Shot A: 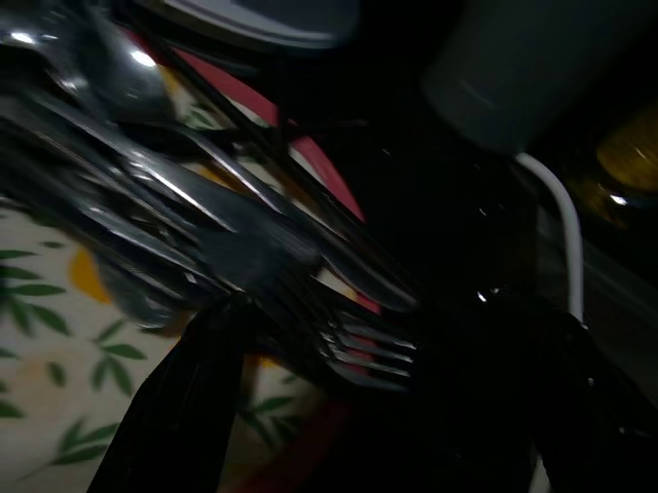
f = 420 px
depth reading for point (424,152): 0.303 metres
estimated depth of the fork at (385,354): 0.150 metres
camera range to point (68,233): 0.125 metres
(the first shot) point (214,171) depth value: 0.165 metres
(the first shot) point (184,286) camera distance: 0.124 metres
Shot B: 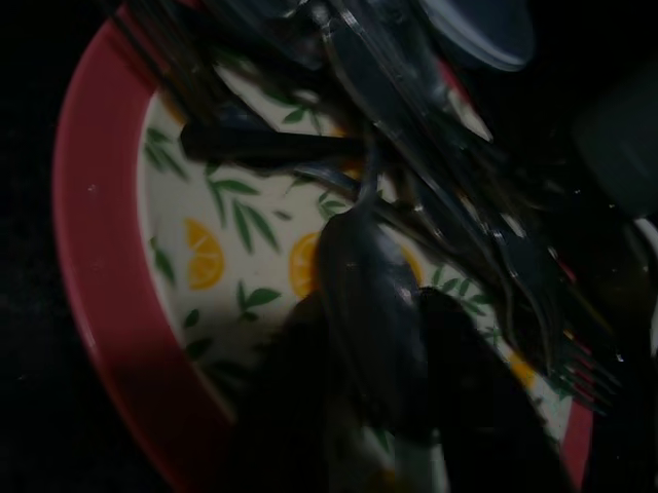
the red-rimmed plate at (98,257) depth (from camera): 0.085 metres
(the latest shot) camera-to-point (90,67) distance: 0.099 metres
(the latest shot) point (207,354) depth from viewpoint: 0.092 metres
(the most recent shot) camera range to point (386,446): 0.100 metres
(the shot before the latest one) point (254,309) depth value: 0.119 metres
